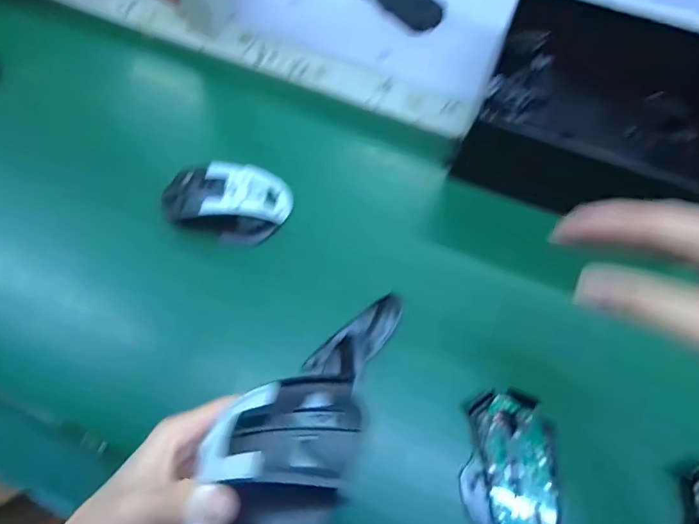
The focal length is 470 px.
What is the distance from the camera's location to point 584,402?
1.439 ft

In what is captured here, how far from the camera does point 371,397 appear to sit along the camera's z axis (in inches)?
19.97

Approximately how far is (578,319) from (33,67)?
628 mm

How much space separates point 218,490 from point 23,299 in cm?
44.8

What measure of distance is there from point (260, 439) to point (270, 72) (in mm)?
433

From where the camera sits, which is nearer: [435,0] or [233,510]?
[233,510]

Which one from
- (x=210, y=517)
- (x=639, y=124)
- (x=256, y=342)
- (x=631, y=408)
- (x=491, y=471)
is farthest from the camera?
(x=256, y=342)

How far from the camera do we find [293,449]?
0.651 ft

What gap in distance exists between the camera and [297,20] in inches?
21.68

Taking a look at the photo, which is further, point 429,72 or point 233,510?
point 429,72

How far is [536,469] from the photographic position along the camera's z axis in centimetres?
37.1

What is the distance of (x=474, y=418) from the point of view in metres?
0.39

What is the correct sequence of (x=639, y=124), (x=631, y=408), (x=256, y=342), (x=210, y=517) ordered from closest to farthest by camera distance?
(x=210, y=517) < (x=631, y=408) < (x=639, y=124) < (x=256, y=342)

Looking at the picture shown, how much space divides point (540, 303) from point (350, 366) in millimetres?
208

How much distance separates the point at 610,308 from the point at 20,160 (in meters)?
0.59

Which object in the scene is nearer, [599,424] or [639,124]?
[599,424]

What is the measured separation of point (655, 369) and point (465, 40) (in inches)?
14.98

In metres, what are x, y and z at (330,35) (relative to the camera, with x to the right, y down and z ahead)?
(-0.024, -0.259, 0.550)

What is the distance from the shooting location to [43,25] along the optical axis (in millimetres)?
500

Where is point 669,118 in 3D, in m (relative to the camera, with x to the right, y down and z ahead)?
(0.315, -0.142, 0.508)

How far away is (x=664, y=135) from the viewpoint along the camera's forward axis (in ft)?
1.66

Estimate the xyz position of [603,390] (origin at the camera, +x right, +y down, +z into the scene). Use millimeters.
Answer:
(219, 113, 433)

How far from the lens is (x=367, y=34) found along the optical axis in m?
0.55
